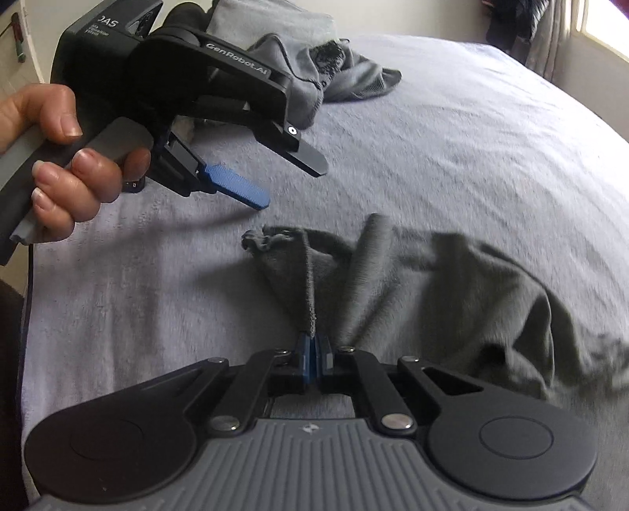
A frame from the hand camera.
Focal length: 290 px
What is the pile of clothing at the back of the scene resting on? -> The pile of clothing is on the bed, on top of the pale sheet.
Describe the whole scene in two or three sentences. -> A gripper at the bottom of the view is holding a piece of dark grey cloth above a bed covered with a pale grey sheet. On the left, a person's hand holds another black gripper with blue tips. More grey clothing lies further back on the bed, and bright light comes in from a window at the upper right.
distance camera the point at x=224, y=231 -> approx. 22.6 centimetres
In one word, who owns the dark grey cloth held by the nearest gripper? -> Unknown; the photo can't show who owns it.
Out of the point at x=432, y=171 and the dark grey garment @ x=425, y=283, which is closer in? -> the dark grey garment @ x=425, y=283
